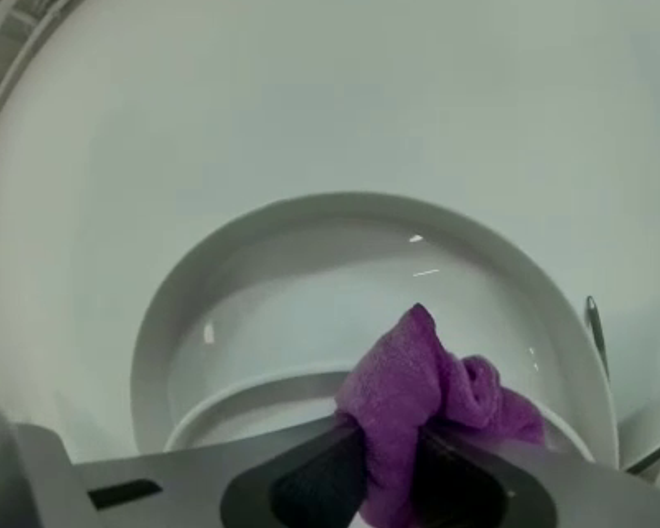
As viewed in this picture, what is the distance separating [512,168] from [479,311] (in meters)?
0.39

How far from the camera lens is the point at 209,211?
0.51m

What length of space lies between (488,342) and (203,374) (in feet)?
0.70

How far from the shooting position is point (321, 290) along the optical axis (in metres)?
0.17

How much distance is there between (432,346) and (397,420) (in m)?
0.03

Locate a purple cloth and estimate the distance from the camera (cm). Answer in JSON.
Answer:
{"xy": [412, 402], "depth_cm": 8.2}

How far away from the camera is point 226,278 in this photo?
17.8 cm

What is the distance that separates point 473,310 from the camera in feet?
0.47

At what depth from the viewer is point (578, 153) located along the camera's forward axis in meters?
0.33

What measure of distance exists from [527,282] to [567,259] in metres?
0.41

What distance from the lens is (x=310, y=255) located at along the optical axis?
0.571 ft

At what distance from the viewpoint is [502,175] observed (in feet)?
1.24

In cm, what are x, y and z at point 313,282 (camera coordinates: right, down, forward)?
(-1.2, 1.2, 17.4)

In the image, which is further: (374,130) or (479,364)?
(374,130)

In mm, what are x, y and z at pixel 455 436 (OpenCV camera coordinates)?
(42, 61, 67)

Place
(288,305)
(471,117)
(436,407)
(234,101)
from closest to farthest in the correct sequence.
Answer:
(436,407) → (288,305) → (471,117) → (234,101)

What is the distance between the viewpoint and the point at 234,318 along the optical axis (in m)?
0.18

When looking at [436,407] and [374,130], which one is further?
[374,130]
